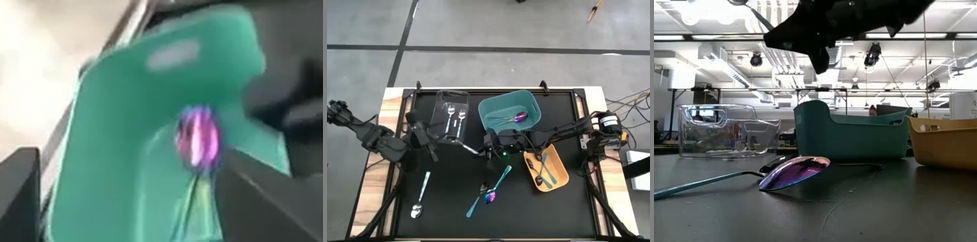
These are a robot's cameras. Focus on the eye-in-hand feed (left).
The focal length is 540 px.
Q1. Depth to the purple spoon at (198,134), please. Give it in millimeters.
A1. Approx. 568 mm

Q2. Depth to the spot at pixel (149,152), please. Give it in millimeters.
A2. Approx. 618 mm

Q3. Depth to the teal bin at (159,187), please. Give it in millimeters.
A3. Approx. 576 mm

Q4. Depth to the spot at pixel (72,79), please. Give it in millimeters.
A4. Approx. 2528 mm

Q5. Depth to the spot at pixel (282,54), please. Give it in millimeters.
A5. Approx. 655 mm

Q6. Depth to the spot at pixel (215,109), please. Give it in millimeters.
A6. Approx. 621 mm

